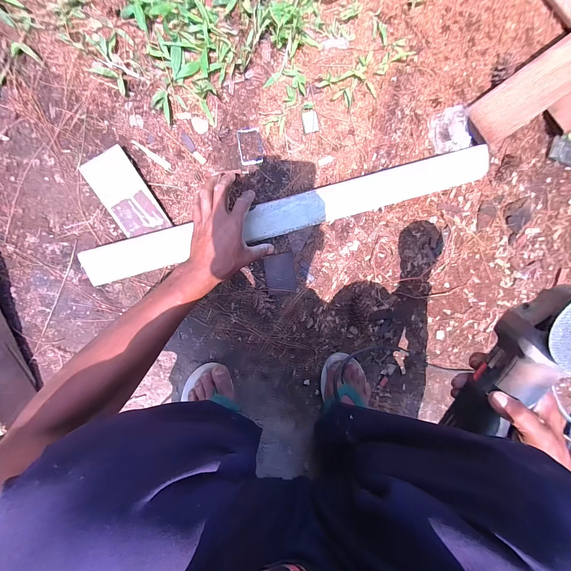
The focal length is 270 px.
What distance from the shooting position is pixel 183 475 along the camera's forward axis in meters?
0.172

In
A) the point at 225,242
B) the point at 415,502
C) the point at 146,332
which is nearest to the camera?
the point at 415,502

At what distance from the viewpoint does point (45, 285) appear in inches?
18.35

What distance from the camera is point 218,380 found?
0.505 m

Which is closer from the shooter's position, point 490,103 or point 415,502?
point 415,502

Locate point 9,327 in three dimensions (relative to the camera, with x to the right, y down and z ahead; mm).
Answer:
(-466, 71, 451)

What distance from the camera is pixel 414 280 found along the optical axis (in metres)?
0.566

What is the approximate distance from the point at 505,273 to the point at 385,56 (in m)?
0.504

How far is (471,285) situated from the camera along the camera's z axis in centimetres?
58.4

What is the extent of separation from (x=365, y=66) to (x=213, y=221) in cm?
39.8

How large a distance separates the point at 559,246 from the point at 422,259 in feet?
1.119

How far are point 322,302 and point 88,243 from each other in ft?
1.473

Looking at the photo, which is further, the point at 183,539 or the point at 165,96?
the point at 165,96

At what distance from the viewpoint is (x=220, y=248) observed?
0.376 metres

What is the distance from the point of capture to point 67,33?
41.8 centimetres

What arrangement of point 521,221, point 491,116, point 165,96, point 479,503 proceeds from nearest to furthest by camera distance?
1. point 479,503
2. point 165,96
3. point 491,116
4. point 521,221

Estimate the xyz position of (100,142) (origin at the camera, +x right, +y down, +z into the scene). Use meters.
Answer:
(-0.315, -0.244, 0.454)

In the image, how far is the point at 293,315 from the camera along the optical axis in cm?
54.6

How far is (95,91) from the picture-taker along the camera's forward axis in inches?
17.21

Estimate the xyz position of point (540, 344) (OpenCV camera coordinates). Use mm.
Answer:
(258, 60, 269)

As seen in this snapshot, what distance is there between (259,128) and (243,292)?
0.304 metres

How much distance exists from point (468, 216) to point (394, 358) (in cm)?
33.9

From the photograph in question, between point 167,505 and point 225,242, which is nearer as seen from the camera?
point 167,505
